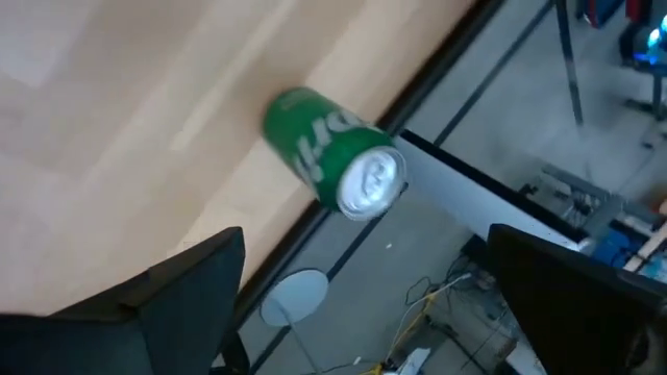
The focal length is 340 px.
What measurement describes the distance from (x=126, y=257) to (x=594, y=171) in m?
3.989

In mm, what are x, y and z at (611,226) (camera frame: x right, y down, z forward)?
(2218, 321, 2640)

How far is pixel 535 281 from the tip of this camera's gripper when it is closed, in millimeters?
48

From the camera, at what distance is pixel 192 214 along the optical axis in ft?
0.997

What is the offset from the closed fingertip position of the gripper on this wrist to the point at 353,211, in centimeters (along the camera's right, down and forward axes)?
(0.5, -0.1, 11.5)

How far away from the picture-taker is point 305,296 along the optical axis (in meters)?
1.844

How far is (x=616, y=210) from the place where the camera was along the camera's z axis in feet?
7.816

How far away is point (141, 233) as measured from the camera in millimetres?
288

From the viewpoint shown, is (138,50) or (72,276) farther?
(72,276)

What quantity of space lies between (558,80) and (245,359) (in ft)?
8.258

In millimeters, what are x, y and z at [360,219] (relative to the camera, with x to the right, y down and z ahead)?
(21, 23, 232)

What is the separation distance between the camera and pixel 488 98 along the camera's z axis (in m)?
1.885

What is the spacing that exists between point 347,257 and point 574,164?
92.99 inches

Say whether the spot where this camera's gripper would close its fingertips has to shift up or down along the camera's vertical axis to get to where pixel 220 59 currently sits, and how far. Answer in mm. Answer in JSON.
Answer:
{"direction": "up", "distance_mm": 113}

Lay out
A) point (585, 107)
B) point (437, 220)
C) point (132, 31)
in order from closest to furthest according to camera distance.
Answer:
point (132, 31) < point (437, 220) < point (585, 107)

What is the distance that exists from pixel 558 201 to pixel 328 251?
7.013ft

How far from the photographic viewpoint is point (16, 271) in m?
0.252

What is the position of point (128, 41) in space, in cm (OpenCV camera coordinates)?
(-13.1, -9.4, 21.8)

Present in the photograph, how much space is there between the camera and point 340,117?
9.17 inches

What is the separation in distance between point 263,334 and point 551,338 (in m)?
1.991

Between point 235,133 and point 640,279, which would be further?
point 235,133

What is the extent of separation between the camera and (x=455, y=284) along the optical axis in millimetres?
2779

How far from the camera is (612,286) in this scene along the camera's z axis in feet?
0.213

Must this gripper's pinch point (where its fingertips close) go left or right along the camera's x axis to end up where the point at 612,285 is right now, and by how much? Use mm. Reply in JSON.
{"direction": "right", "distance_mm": 44}

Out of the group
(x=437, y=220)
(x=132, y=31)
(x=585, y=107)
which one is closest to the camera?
(x=132, y=31)

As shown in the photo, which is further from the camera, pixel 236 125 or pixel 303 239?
pixel 303 239

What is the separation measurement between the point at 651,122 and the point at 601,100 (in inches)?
44.75
